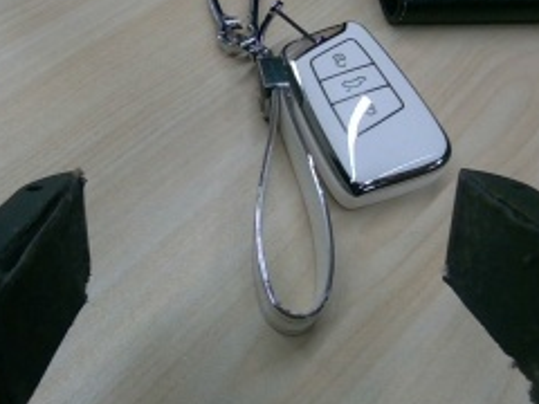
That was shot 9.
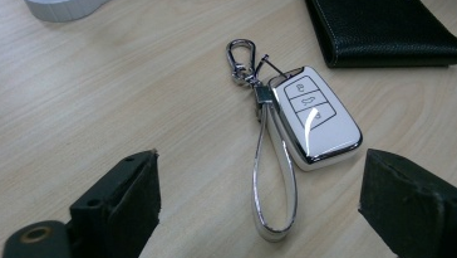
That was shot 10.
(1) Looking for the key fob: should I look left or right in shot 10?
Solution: right
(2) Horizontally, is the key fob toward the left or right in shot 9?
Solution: right
